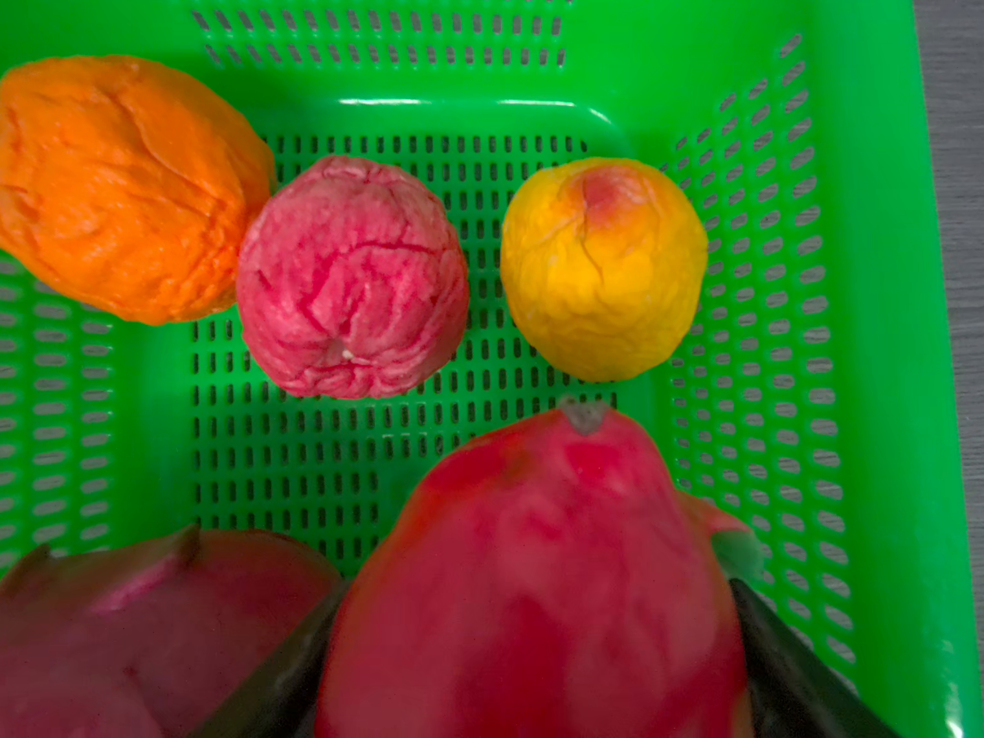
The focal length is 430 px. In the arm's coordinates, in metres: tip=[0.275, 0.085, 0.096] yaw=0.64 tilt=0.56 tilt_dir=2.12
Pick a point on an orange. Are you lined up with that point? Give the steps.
Orange: at (121, 190)
Going straight down, the gripper lands at: (549, 600)
Error right in the image ≈ -0.110 m
Error up in the image ≈ 0.090 m
Image right, in the arm's axes = (cos(yaw), sin(yaw)) = (cos(0.64), sin(0.64)) = (0.802, 0.597)
Image up, in the arm's axes = (-sin(yaw), cos(yaw)) = (-0.597, 0.802)
Move = error right × image right + error up × image up = -0.110 × (0.802, 0.597) + 0.090 × (-0.597, 0.802) = (-0.142, 0.007) m
New position = tip + move = (0.275, 0.085) + (-0.142, 0.007) = (0.133, 0.092) m
Length of the move = √((-0.142)² + 0.007²) = 0.142 m
Lined up (within 0.02 m)? 0.142 ≥ 0.02, so no
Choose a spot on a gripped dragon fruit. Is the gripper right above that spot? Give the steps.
Gripped dragon fruit: at (536, 567)
Going straight down, the gripper lands at: (549, 600)
Error right in the image ≈ -0.003 m
Error up in the image ≈ 0.019 m
Image right, in the arm's axes = (cos(yaw), sin(yaw)) = (cos(0.64), sin(0.64)) = (0.802, 0.597)
Image up, in the arm's axes = (-sin(yaw), cos(yaw)) = (-0.597, 0.802)
Move = error right × image right + error up × image up = -0.003 × (0.802, 0.597) + 0.019 × (-0.597, 0.802) = (-0.014, 0.013) m
New position = tip + move = (0.275, 0.085) + (-0.014, 0.013) = (0.261, 0.098) m
Length of the move = √((-0.014)² + 0.013²) = 0.019 m
Lined up (within 0.02 m)? 0.019 < 0.02, so yes
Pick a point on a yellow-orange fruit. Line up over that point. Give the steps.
Yellow-orange fruit: at (604, 267)
Going straight down, the gripper lands at: (549, 600)
Error right in the image ≈ 0.015 m
Error up in the image ≈ 0.074 m
Image right, in the arm's axes = (cos(yaw), sin(yaw)) = (cos(0.64), sin(0.64)) = (0.802, 0.597)
Image up, in the arm's axes = (-sin(yaw), cos(yaw)) = (-0.597, 0.802)
Move = error right × image right + error up × image up = 0.015 × (0.802, 0.597) + 0.074 × (-0.597, 0.802) = (-0.032, 0.068) m
New position = tip + move = (0.275, 0.085) + (-0.032, 0.068) = (0.243, 0.153) m
Length of the move = √((-0.032)² + 0.068²) = 0.075 m
Lined up before the move (within 0.02 m)? 0.075 ≥ 0.02, so no
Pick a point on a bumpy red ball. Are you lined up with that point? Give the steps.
Bumpy red ball: at (352, 277)
Going straight down, the gripper lands at: (549, 600)
Error right in the image ≈ -0.050 m
Error up in the image ≈ 0.070 m
Image right, in the arm's axes = (cos(yaw), sin(yaw)) = (cos(0.64), sin(0.64)) = (0.802, 0.597)
Image up, in the arm's axes = (-sin(yaw), cos(yaw)) = (-0.597, 0.802)
Move = error right × image right + error up × image up = -0.050 × (0.802, 0.597) + 0.070 × (-0.597, 0.802) = (-0.082, 0.026) m
New position = tip + move = (0.275, 0.085) + (-0.082, 0.026) = (0.193, 0.111) m
Length of the move = √((-0.082)² + 0.026²) = 0.086 m
Lined up (within 0.02 m)? 0.086 ≥ 0.02, so no
